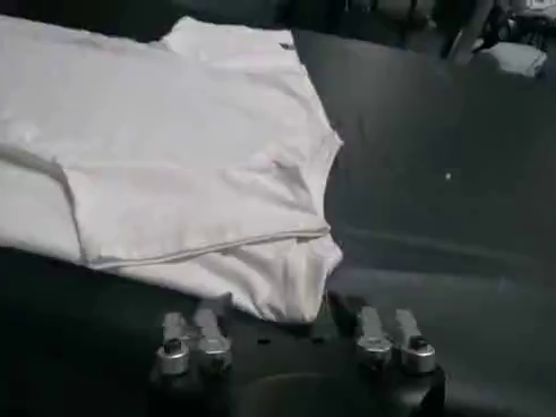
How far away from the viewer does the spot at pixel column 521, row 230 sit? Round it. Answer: Roughly 0.35 m from the viewpoint.
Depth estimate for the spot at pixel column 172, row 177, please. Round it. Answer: The depth is 0.32 m.
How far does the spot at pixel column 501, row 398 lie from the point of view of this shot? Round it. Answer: That's 0.23 m.
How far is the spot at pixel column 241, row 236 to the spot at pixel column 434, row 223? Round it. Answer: It comes to 0.18 m.
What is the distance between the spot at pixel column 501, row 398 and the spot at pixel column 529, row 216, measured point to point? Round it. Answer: Close to 0.20 m.
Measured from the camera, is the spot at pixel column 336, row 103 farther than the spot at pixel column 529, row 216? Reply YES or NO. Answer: YES
